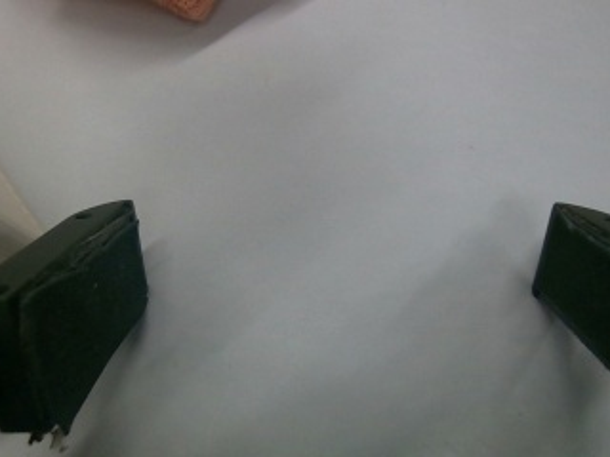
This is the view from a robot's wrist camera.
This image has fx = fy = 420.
Which of the two, the spot at <319, 178> or the spot at <132, 235>, is further from the camera?
Answer: The spot at <319, 178>.
How far is the spot at <101, 332> from the spot at <319, 178>? (Unit: mm)
Answer: roughly 63 millimeters
the depth at the spot at <368, 364>? (Unit: mm)
Answer: Roughly 91 millimeters from the viewpoint.
Give the 3D distance separating the spot at <33, 198> and the spot at <98, 353>. (Unit: mm)
Answer: It comes to 57 millimeters.
